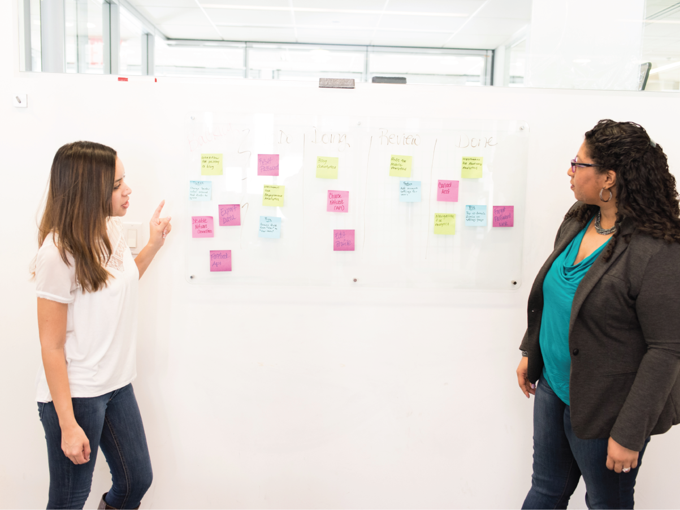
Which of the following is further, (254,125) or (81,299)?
(254,125)

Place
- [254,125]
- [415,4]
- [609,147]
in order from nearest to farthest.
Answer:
[609,147] → [254,125] → [415,4]

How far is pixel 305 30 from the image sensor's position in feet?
7.16

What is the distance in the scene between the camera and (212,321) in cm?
164

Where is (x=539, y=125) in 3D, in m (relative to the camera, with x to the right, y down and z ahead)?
(0.75, -0.49, 1.59)

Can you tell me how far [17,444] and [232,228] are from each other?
1182 mm

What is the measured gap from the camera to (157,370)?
164 centimetres

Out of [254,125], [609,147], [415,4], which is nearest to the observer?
[609,147]

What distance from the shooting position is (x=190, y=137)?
1.56 m

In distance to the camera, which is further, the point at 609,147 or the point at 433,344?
the point at 433,344

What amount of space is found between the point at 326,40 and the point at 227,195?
3.48 feet

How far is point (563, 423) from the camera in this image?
1249mm

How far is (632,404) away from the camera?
1042 millimetres

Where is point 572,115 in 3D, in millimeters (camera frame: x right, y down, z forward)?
(876, -524, 1585)

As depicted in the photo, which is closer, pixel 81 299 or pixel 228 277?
pixel 81 299

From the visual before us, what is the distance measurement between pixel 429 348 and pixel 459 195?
1.98 ft

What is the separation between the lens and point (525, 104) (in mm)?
1582

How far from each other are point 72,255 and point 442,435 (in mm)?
1442

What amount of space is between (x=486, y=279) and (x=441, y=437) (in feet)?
2.15

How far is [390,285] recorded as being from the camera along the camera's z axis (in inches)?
64.6

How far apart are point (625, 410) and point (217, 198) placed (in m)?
1.43

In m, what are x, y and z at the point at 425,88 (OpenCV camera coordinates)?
(0.32, -0.62, 1.56)

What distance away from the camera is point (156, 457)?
1662 millimetres
